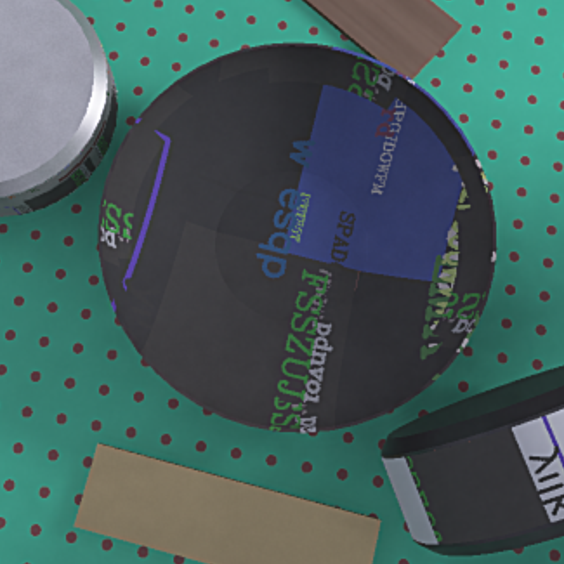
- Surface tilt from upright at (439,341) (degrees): 39
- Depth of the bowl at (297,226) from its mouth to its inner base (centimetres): 3
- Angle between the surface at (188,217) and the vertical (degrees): 61
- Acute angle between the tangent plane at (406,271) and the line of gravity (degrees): 60
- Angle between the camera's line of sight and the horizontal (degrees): 81
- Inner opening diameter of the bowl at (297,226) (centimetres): 13
